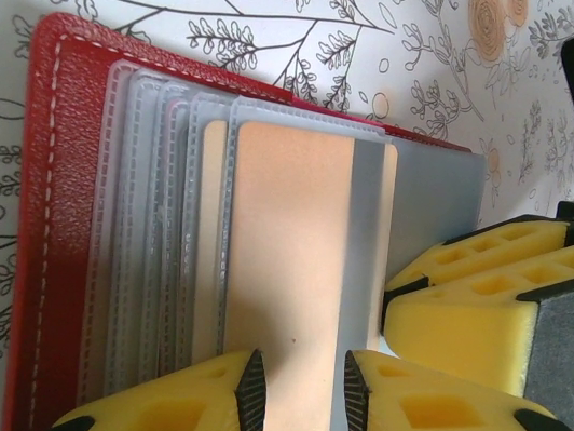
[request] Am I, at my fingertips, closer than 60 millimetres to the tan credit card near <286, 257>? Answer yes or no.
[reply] yes
